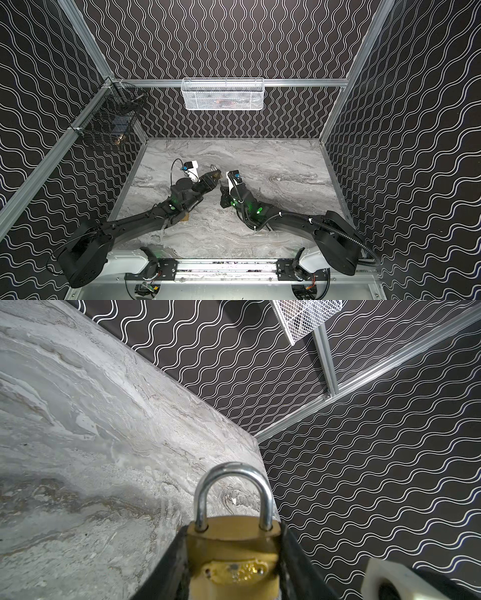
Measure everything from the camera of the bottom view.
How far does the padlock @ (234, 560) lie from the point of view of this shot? 6.9 centimetres
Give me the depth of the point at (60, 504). 19.2 centimetres
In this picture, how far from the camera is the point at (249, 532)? 7.7 centimetres
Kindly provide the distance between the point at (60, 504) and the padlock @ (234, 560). 23.6 centimetres
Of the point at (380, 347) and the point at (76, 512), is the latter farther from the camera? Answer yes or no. No
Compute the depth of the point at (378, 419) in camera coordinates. 62.3 centimetres
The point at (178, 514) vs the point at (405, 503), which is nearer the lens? The point at (178, 514)
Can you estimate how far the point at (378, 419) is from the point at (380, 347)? 24.6 centimetres
